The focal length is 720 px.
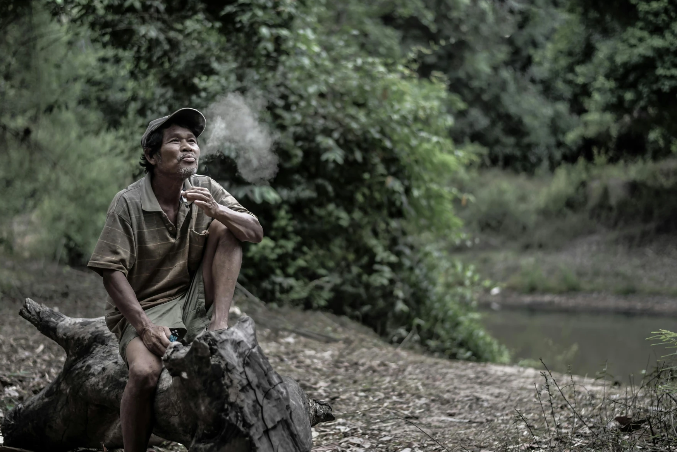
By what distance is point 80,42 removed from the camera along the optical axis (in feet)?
28.1

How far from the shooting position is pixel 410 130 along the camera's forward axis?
821cm

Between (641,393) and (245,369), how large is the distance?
3201 mm

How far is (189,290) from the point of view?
128 inches

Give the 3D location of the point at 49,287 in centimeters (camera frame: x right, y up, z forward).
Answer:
(-326, -69, 803)

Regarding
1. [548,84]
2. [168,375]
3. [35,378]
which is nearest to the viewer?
[168,375]

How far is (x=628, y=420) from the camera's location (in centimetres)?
360

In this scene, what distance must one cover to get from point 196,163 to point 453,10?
16.2m

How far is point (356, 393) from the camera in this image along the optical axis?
525 centimetres

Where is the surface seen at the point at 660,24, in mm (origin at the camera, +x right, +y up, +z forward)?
(4508, 2816, 10203)

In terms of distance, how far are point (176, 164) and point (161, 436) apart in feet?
3.89

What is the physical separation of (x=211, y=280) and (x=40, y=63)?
20.2ft

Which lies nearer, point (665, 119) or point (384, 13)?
point (665, 119)

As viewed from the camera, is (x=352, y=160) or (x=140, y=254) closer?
(x=140, y=254)

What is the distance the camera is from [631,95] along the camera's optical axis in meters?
12.1

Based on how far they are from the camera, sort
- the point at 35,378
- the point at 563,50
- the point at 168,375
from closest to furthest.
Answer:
the point at 168,375 < the point at 35,378 < the point at 563,50

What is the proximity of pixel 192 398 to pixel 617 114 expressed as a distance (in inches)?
538

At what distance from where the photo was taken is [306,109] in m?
7.67

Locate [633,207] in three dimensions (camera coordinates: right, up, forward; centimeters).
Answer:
(666, 41, 1642)

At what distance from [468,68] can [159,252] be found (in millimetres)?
18725

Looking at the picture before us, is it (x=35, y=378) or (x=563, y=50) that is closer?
(x=35, y=378)

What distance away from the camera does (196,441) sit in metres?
2.65

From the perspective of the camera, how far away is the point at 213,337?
2.62 metres
